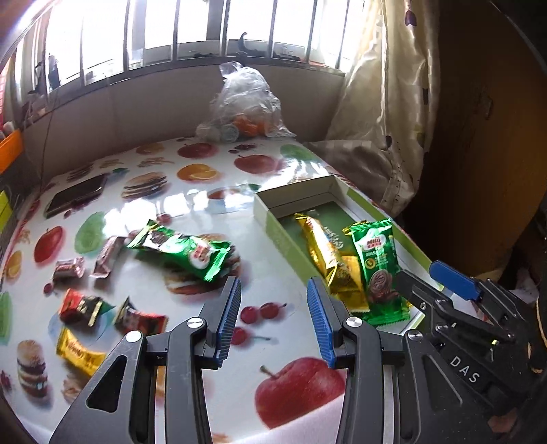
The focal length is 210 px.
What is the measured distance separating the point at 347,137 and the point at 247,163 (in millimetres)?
459

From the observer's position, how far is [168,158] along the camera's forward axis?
1.318ft

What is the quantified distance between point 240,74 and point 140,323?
1.578 ft

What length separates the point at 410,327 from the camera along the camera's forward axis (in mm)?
175

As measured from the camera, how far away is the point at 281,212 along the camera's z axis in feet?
0.973

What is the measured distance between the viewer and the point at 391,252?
0.693 ft

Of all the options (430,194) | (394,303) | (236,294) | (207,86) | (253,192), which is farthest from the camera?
(430,194)

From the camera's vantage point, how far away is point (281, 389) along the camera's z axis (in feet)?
0.470

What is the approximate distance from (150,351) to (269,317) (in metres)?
0.143

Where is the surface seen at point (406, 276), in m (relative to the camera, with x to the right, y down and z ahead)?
(0.098, 0.034, 0.128)

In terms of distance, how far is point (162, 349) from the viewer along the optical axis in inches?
2.51

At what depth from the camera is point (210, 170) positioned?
37.2 cm

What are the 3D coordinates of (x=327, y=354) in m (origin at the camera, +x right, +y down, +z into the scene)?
(0.022, 0.050, 0.071)

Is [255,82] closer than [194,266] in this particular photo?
No

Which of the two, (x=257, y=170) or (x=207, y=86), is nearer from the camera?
(x=257, y=170)

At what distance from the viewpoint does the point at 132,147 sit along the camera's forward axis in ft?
1.464

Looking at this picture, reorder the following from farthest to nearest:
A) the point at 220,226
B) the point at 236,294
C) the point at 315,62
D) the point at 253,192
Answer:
the point at 315,62 > the point at 253,192 > the point at 220,226 > the point at 236,294

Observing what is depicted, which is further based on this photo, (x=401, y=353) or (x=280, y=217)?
(x=280, y=217)

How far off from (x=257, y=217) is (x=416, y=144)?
0.582 meters

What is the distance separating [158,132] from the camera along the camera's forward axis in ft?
1.553

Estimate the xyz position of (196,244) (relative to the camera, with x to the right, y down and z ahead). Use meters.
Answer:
(-0.087, 0.017, 0.231)

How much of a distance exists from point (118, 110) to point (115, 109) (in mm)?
11

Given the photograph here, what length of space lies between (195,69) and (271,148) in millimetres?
321
